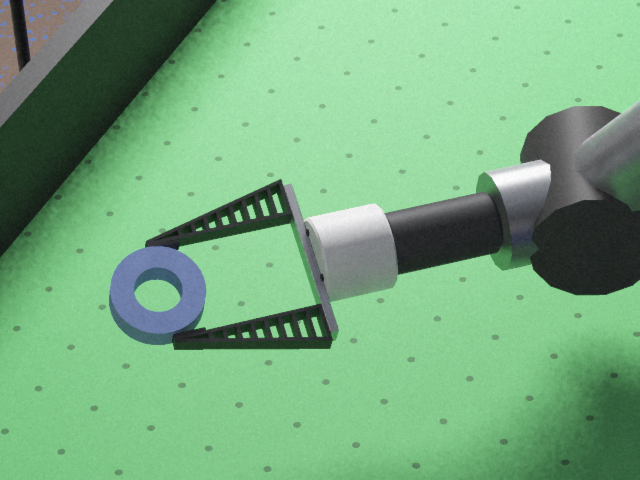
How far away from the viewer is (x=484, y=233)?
1.694m

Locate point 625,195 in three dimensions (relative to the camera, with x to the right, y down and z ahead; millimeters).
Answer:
(201, -29, 1664)

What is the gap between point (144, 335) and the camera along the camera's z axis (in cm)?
164.7

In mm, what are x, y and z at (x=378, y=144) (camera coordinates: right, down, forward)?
(45, -74, 1952)

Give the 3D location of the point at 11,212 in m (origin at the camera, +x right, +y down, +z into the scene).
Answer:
(-0.228, -0.020, 1.864)

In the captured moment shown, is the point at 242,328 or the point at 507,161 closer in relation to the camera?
the point at 242,328

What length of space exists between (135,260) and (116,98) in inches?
13.18

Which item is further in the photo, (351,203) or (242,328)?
(351,203)

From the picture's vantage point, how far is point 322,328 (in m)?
1.668

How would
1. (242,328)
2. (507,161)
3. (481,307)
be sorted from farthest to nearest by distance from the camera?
(507,161) → (481,307) → (242,328)

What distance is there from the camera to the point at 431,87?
2002 millimetres

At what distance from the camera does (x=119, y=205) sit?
190.8cm

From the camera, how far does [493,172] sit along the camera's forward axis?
5.607 feet

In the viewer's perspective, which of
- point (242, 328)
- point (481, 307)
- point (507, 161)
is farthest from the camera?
point (507, 161)

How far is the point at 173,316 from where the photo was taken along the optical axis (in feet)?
5.407

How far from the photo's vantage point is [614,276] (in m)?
1.715

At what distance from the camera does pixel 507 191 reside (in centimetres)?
168.9

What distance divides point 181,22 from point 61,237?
248mm

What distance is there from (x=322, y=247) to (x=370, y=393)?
144 millimetres

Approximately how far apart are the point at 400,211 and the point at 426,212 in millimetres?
18

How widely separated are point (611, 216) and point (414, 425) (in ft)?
0.657

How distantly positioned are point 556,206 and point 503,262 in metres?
0.063

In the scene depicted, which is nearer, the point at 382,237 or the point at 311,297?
the point at 382,237
